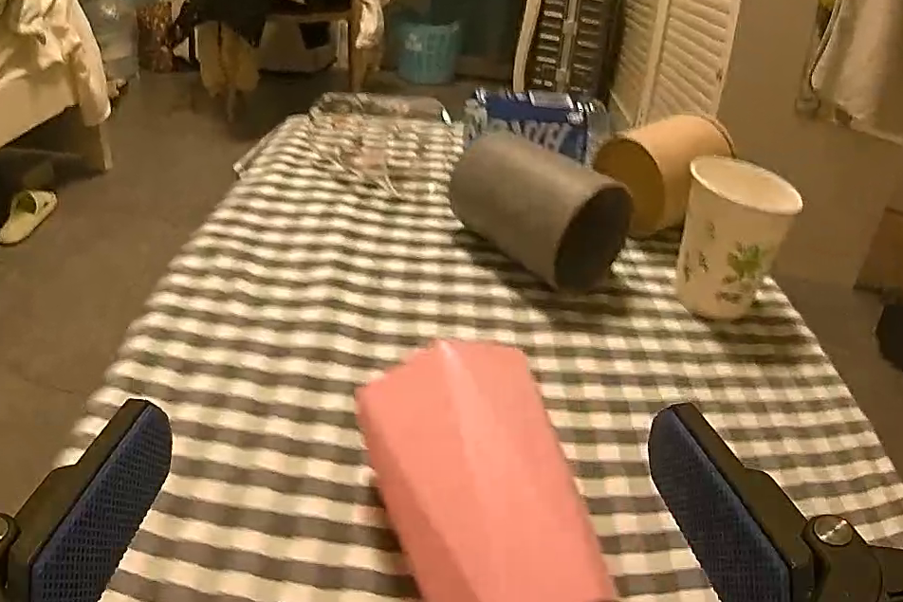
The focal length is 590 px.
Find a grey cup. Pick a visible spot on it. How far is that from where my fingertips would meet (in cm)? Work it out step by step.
Where the fingertips would meet: pixel (408, 392), depth ≈ 13.1 cm
Grey cup: pixel (544, 209), depth ≈ 30.8 cm
Forward = object depth − fingertip depth = 30.8 − 13.1 = 17.7 cm
Right of the fingertips ≈ 7.3 cm
Down from the fingertips ≈ -5.2 cm
Distance = √(forward² + right² + down²) = √(17.7² + 7.3² + (-5.2)²) = 19.8 cm
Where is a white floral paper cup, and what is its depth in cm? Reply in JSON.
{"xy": [734, 237], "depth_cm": 28.7}
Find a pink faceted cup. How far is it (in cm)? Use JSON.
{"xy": [488, 502], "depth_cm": 15.1}
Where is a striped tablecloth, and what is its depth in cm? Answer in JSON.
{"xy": [279, 313], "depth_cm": 29.9}
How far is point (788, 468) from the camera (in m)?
0.217
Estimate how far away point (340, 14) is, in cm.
186.6
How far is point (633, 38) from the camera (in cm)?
213.4
